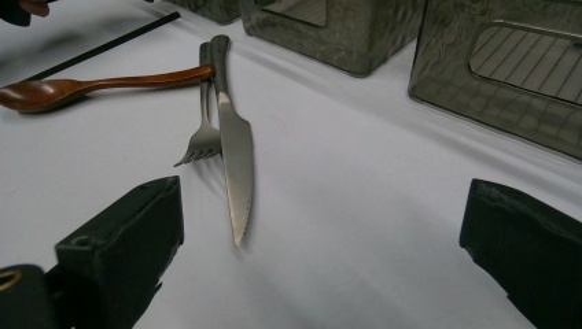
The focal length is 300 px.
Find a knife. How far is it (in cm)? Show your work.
Pixel: (235, 126)
Edges: (222, 141), (252, 138)
Size in the image = sqrt((252 - 222)^2 + (141 - 138)^2) = 30 px
True size ≈ 2.0 cm
Depth = focal length * true size / size in the image = 300 * 2.0 / 30 = 20.0 cm
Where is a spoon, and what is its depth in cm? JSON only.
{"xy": [26, 96], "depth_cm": 23.8}
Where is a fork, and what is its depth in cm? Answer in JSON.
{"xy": [205, 140], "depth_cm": 20.1}
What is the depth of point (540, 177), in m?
0.155
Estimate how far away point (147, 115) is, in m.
0.231
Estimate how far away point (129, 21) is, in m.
0.364
